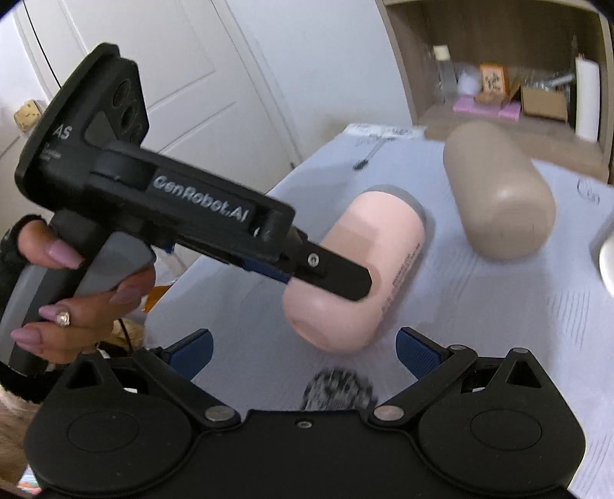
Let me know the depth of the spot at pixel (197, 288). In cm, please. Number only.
29.0
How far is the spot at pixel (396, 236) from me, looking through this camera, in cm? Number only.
16.1
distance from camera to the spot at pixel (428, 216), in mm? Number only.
242
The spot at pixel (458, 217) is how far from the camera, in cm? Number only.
22.8
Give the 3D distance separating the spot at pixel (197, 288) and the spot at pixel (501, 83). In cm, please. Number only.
80.5
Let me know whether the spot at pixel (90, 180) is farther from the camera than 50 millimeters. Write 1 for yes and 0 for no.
1
